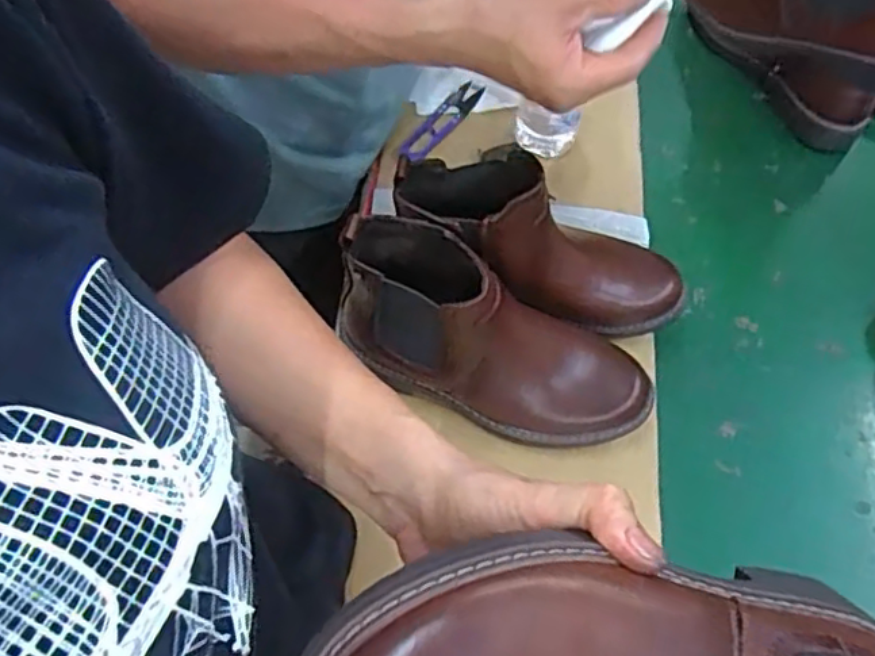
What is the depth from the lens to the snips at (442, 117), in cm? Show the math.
Opposite edges: (400, 164), (481, 83)
Real size across the view ≈ 11.3 cm
Size in pixels = √((481 − 400)² + (164 − 83)²) = 115 px
Focal length ≈ 770 px
Distance = focal length × real size / size in pixels = 770 × 11.3 / 115 = 75.7 cm
